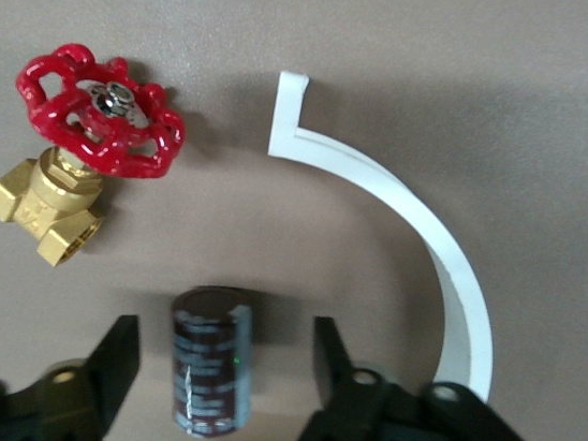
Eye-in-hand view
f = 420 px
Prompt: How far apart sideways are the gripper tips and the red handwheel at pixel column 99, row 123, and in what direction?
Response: 0.031 meters to the left.

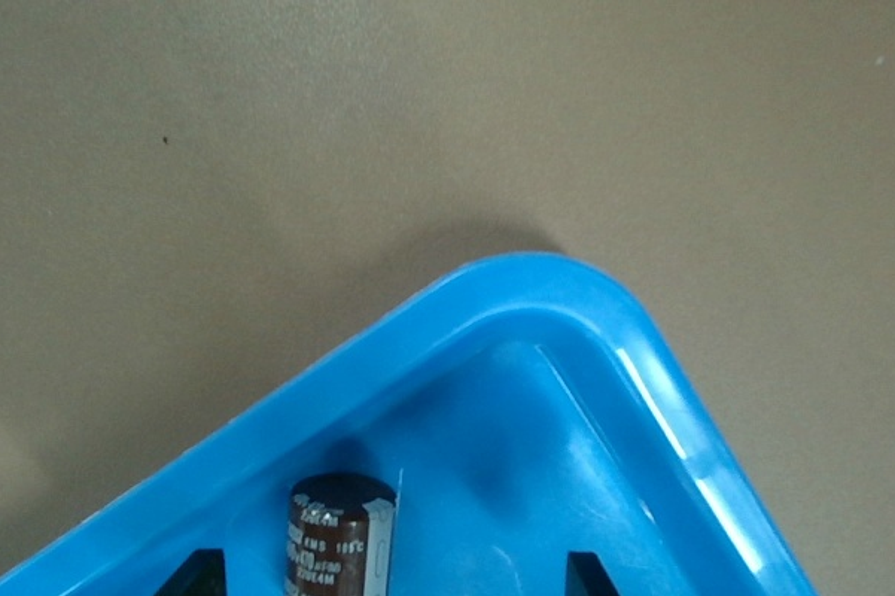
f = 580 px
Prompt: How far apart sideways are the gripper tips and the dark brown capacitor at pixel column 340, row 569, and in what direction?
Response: 0.013 meters to the left.

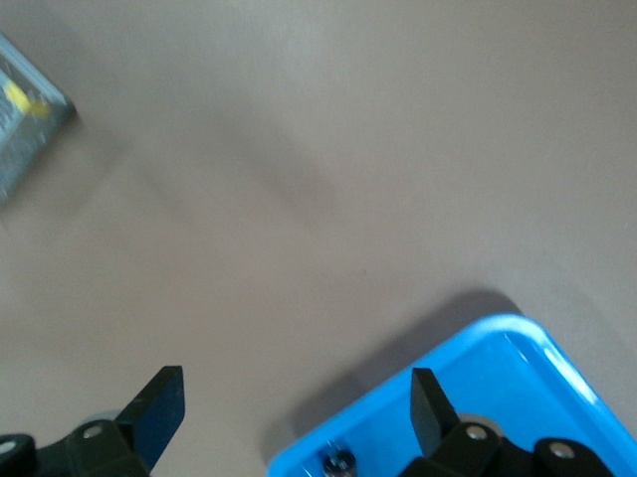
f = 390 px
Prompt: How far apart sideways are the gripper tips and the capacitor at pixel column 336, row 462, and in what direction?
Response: 0.023 meters to the right.

